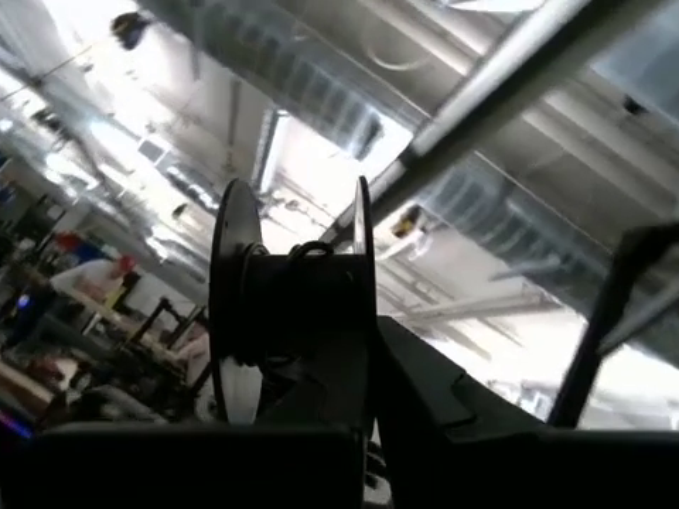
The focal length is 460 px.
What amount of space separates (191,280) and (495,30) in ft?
14.468

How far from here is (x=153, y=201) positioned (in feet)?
18.089

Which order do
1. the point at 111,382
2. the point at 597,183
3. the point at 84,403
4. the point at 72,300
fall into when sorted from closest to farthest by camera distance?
the point at 84,403 → the point at 111,382 → the point at 597,183 → the point at 72,300

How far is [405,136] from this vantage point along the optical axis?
2620 mm

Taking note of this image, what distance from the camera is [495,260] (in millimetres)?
3357

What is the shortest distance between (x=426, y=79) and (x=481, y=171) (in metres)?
0.634

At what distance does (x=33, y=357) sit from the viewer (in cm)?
207.0

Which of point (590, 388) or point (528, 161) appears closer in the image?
point (590, 388)

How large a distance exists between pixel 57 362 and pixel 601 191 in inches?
119.64

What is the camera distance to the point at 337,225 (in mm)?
3315

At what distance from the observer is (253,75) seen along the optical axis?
2731 millimetres

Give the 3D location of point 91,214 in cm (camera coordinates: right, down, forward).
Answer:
(-297.6, -48.3, 534.8)

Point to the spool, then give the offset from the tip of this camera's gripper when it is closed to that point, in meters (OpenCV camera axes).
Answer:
(289, 306), offset (-0.019, -0.007, 0.008)

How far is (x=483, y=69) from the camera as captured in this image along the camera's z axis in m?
1.451

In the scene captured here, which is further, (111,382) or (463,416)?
(111,382)

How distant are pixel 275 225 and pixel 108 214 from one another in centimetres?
205.1

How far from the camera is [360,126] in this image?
2.703 m

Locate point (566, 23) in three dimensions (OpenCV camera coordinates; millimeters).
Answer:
(557, -568, 1142)
